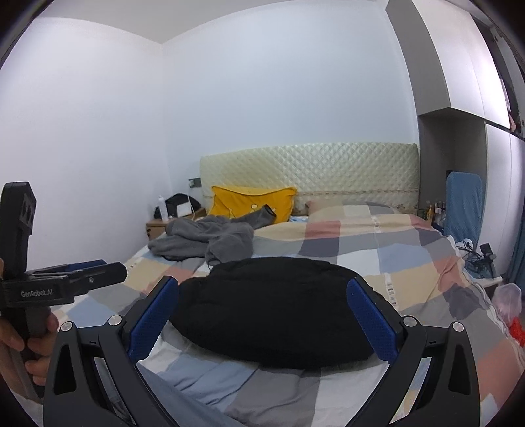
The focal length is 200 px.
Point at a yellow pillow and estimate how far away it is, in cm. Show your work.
Pixel: (232, 202)
Edge pixels: (212, 203), (293, 205)
Span in the image = √((293 - 212)² + (205 - 203)²) = 81 px
Actual span ≈ 59.4 cm
Depth = focal length · actual span / span in the image = 200 · 59.4 / 81 = 146.7 cm
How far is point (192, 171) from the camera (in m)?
1.76
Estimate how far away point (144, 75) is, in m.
1.31
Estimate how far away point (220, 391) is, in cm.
30.8
